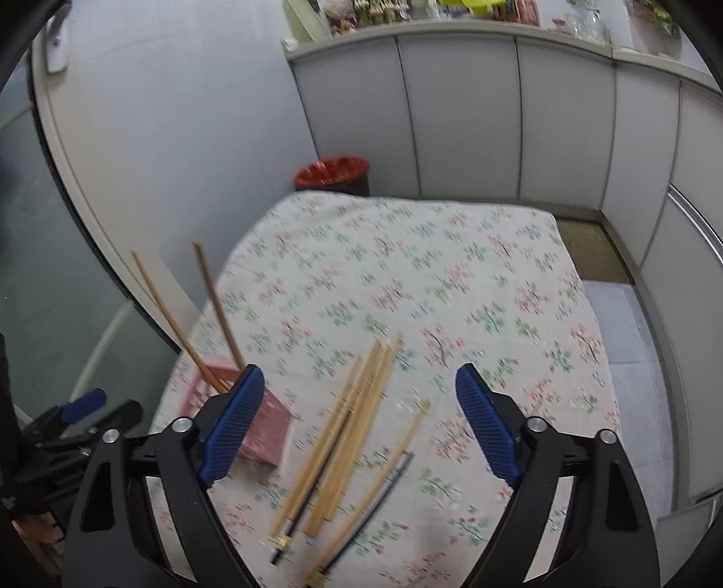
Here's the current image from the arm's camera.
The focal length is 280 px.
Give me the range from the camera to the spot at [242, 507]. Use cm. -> I'd say 21.7 cm.
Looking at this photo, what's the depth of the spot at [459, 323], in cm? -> Estimated at 33.6 cm.
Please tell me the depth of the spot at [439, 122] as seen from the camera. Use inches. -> I'd say 31.7 in.
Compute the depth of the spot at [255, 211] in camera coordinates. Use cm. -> I'd estimate 73.7 cm.
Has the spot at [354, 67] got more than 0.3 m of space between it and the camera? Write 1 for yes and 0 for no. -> 1
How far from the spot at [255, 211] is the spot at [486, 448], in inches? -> roughly 31.6 in
